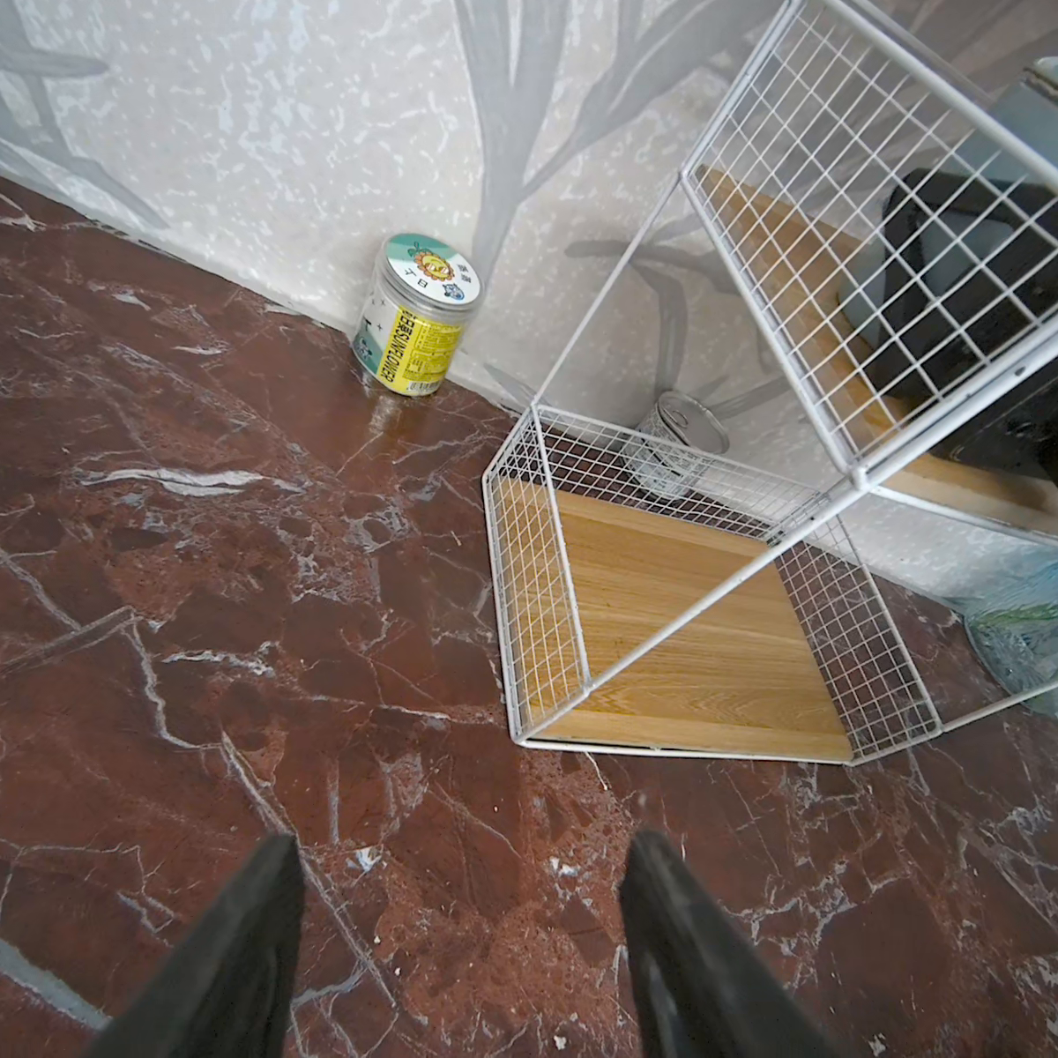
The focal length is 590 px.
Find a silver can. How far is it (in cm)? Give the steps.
Location: (680, 420)
Opposite edges: (637, 481), (705, 409)
Span in pixels = √((705 - 637)² + (481 - 409)²) = 99 px
True span ≈ 9.0 cm
Depth = focal length × true span / span in pixels = 590 × 9.0 / 99 = 53.6 cm
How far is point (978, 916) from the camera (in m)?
0.44
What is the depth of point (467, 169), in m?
0.43
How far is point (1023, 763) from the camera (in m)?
0.57
